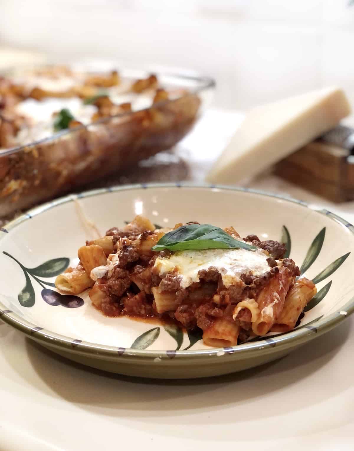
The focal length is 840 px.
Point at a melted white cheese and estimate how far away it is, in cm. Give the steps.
Pixel: (215, 260)
Edges: (154, 266), (266, 262)
Span in pixels = √((266 − 154)² + (266 − 262)²) = 112 px
Actual span ≈ 6.8 cm
Depth = focal length × actual span ÷ span in pixels = 840 × 6.8 ÷ 112 = 51.0 cm
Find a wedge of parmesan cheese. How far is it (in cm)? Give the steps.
Pixel: (278, 133)
Edges: (206, 176), (343, 92)
Span in pixels = √((343 − 206)² + (176 − 92)²) = 161 px
Actual span ≈ 15.2 cm
Depth = focal length × actual span ÷ span in pixels = 840 × 15.2 ÷ 161 = 79.3 cm
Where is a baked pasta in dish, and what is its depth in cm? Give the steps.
Pixel: (192, 279)
Edges: (59, 275), (313, 295)
Span in pixels = √((313 − 59)² + (295 − 275)²) = 255 px
Actual span ≈ 15.5 cm
Depth = focal length × actual span ÷ span in pixels = 840 × 15.5 ÷ 255 = 51.1 cm
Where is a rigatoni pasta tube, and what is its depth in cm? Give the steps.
Pixel: (271, 301)
Edges: (258, 334), (286, 268)
Span in pixels = √((286 − 258)² + (334 − 268)²) = 72 px
Actual span ≈ 4.2 cm
Depth = focal length × actual span ÷ span in pixels = 840 × 4.2 ÷ 72 = 49.0 cm
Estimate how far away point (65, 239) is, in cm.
62.0
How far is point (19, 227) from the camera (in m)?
0.590
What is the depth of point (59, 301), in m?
0.547
